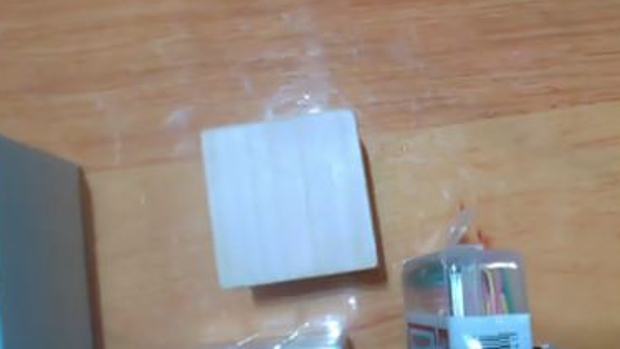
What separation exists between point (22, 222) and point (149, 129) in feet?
0.23

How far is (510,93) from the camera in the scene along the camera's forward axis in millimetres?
277

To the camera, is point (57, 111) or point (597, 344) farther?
point (57, 111)

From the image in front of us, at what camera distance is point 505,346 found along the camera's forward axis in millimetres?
168

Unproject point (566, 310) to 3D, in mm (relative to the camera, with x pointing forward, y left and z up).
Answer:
(265, -93, -49)

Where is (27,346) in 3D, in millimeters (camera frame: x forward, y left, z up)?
(219, 80, -49)

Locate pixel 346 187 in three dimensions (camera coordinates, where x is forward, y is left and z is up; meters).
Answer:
(0.227, -0.011, -0.004)

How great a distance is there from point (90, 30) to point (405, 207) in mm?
137

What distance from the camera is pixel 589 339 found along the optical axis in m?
0.26

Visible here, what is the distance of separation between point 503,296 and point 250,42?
156 mm

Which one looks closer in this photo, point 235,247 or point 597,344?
point 235,247

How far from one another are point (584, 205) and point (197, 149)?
0.475 feet

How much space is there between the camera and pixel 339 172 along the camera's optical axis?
227 millimetres

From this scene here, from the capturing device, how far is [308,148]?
22.9 cm

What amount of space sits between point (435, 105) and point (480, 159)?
0.03 metres

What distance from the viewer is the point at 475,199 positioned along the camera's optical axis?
27.3 cm

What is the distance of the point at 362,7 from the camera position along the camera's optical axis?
0.939 feet

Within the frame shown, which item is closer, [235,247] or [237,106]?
[235,247]

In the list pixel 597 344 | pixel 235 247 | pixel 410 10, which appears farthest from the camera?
pixel 410 10

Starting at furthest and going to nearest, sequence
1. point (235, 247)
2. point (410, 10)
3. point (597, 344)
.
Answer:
point (410, 10) > point (597, 344) > point (235, 247)

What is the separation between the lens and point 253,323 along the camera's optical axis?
272 millimetres

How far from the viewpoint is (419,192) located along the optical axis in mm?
275

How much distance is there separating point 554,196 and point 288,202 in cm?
10.6
